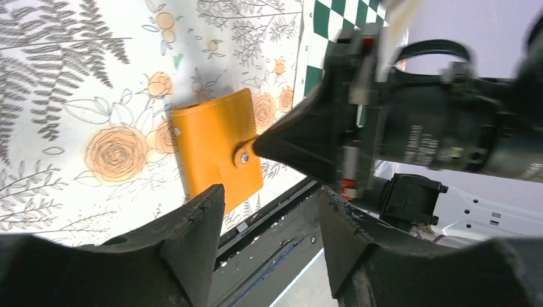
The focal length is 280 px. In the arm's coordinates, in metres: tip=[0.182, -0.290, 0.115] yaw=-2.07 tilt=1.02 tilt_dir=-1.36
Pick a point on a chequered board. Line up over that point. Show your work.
Chequered board: pixel (338, 14)
Going straight down, the gripper lands at: (165, 156)
Offset right in the image: about 0.256 m
Offset up in the image: about 0.138 m
Image right, in the arm's axes = (cos(yaw), sin(yaw)) = (cos(-2.07), sin(-2.07)) = (-0.479, -0.878)
Image up, in the arm's axes = (-sin(yaw), cos(yaw)) = (0.878, -0.479)
Move = offset right * image right + offset up * image up = 0.256 * (-0.479, -0.878) + 0.138 * (0.878, -0.479) = (-0.001, -0.291) m
New position = tip + move = (0.182, -0.290) + (-0.001, -0.291) = (0.181, -0.581) m
Distance to move = sqrt((-0.001)^2 + (-0.291)^2) = 0.291 m
Lined up before the move (within 0.02 m)? 0.291 >= 0.02, so no
